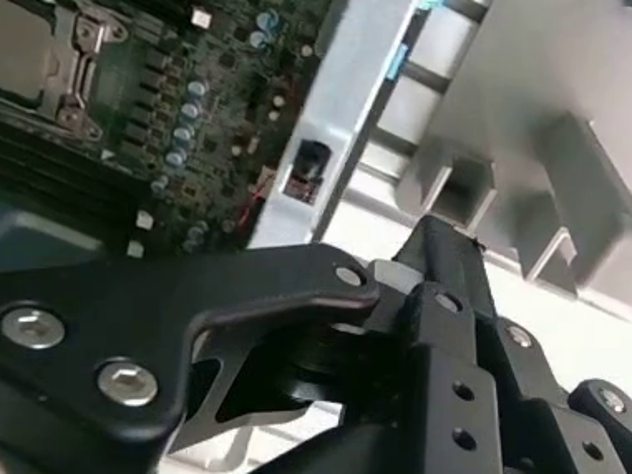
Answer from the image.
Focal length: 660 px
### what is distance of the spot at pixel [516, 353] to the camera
11.8 cm

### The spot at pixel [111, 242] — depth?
40.1 cm

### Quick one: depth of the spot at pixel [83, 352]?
7.9 cm

